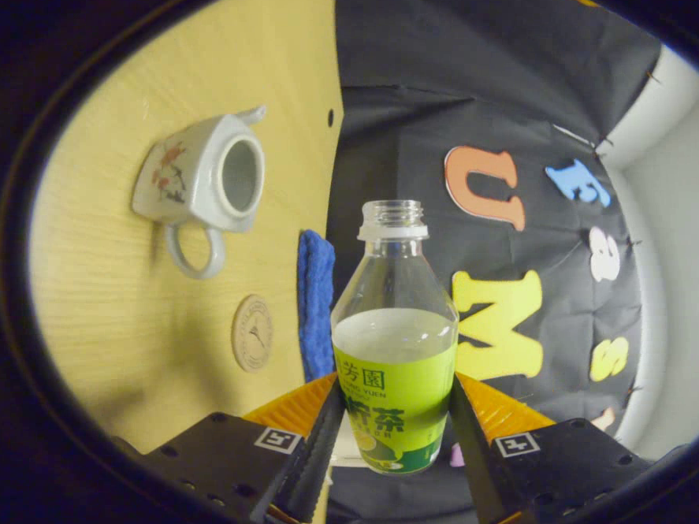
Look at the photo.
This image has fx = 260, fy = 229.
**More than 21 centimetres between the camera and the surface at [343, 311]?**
No.

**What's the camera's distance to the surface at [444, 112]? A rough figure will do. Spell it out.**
Eighty-one centimetres.

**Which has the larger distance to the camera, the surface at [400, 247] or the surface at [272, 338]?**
The surface at [272, 338].

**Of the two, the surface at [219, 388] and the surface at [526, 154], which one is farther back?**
The surface at [526, 154].

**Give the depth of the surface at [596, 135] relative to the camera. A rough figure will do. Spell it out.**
Seventy-three centimetres.

